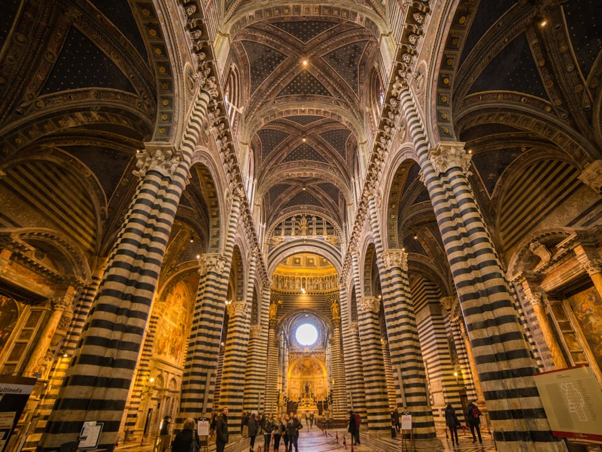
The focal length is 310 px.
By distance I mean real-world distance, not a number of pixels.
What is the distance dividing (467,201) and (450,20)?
15.0 ft

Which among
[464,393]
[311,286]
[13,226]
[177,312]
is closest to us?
[13,226]

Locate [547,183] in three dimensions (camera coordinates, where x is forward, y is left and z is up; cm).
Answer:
(1146, -908, 157)

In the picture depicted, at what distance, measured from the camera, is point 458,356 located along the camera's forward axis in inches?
725

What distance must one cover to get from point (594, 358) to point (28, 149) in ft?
64.4

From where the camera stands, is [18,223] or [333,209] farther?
[333,209]

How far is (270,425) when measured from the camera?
9.63 meters

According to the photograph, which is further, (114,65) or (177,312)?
(177,312)

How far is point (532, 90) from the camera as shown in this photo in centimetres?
956

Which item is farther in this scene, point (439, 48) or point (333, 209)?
point (333, 209)

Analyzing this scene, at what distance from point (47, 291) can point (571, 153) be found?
1912 centimetres

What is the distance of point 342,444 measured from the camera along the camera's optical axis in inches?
450

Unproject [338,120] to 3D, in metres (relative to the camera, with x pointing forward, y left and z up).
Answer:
(18.79, -2.29, 6.30)

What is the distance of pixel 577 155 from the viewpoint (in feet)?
31.5

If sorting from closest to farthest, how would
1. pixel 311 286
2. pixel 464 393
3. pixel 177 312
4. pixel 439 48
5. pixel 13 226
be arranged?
pixel 439 48 → pixel 13 226 → pixel 464 393 → pixel 177 312 → pixel 311 286

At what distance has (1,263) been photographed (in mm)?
9835

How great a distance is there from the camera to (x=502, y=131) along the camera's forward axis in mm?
11175

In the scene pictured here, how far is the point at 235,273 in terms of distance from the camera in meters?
17.2

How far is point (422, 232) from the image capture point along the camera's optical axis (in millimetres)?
18021

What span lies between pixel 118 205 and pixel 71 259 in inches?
115

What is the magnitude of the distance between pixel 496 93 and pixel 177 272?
19.1 m

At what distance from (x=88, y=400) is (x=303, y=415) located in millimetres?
36339

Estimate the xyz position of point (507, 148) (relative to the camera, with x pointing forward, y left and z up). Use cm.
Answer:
(1197, -794, 296)
